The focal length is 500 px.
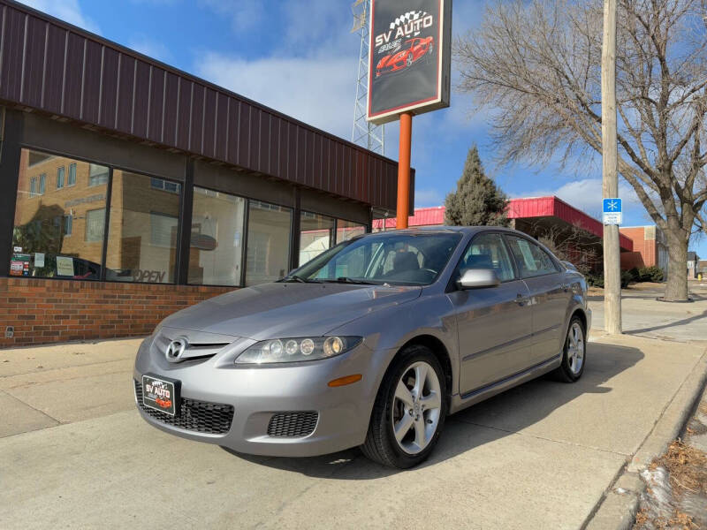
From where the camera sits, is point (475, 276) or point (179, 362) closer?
point (179, 362)

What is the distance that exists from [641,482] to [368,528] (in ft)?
5.33

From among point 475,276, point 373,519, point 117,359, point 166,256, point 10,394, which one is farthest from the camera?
point 166,256

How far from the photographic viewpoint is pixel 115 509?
2523mm

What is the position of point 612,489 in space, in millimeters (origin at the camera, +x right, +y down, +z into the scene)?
(1428, 1239, 2746)

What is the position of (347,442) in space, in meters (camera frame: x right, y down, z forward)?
(-0.03, 0.95, 2.67)

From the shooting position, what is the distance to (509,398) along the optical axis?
4.58 metres

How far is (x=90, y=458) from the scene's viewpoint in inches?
125

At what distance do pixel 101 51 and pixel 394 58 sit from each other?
6.21m

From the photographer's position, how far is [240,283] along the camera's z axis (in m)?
9.91

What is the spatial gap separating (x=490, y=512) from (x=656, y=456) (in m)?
1.45

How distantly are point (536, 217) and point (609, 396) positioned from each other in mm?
22568

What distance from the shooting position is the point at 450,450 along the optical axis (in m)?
3.29

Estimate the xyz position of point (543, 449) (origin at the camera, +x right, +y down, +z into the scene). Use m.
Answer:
(1.27, 1.23, 3.33)

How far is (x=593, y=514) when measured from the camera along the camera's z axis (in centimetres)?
249

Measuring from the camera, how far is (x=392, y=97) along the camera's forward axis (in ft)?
36.4

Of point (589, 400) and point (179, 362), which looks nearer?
point (179, 362)

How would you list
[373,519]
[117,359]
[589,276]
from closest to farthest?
[373,519] < [117,359] < [589,276]

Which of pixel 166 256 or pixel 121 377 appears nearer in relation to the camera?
pixel 121 377

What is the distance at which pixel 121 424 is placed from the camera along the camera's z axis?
379cm

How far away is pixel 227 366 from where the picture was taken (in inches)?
104

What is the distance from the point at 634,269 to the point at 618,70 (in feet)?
103

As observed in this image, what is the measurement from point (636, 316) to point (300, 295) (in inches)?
513
